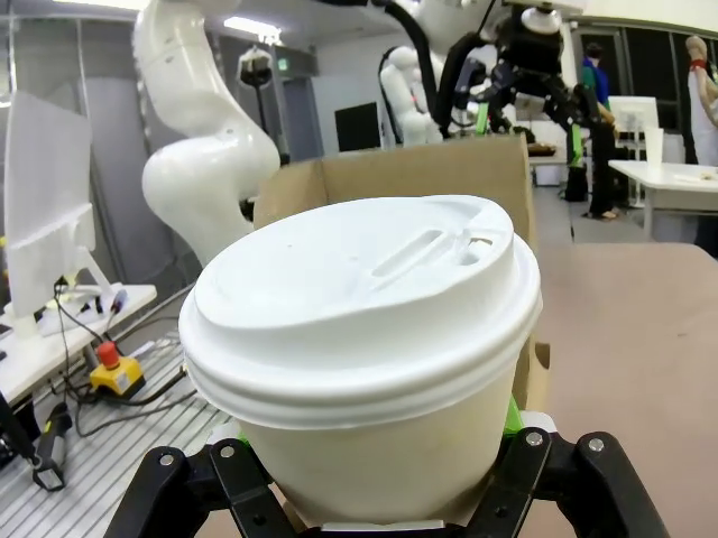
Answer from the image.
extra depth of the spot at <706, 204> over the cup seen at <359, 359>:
984 mm
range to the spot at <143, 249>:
3161 mm
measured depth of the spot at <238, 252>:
102 mm
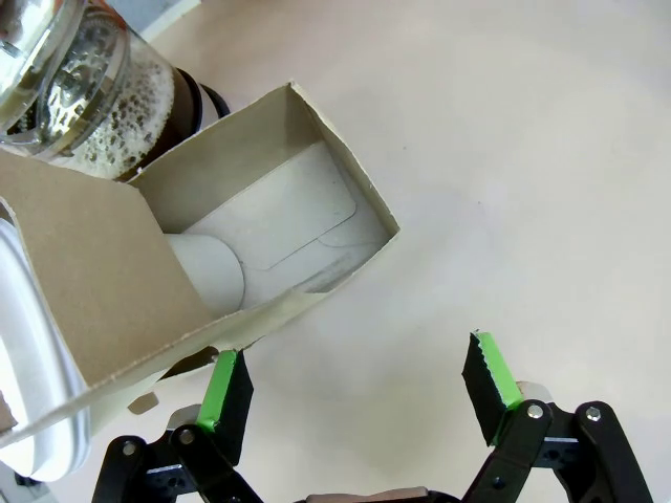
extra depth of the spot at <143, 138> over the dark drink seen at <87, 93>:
41 mm
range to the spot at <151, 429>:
259 mm
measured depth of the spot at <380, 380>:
237 mm
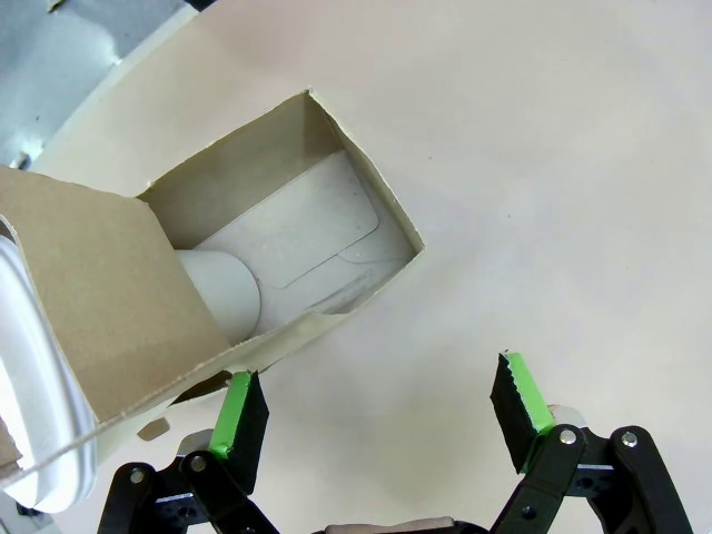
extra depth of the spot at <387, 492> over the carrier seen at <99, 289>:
130 mm
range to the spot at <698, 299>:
210 mm
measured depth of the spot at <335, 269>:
248 mm
